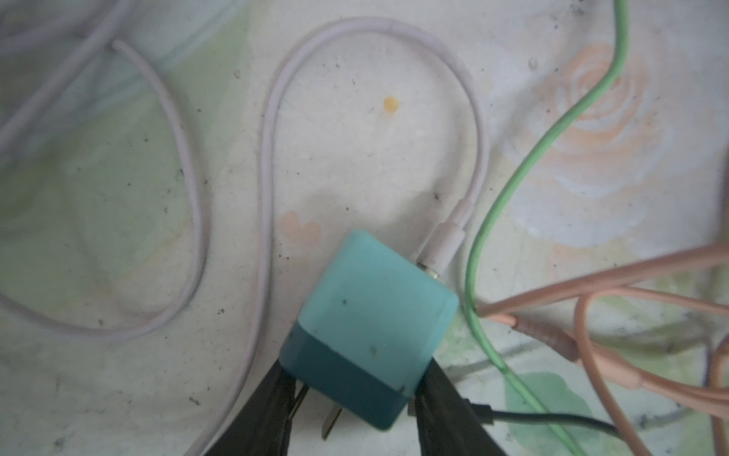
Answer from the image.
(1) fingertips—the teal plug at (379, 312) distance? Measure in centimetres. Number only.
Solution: 3.3
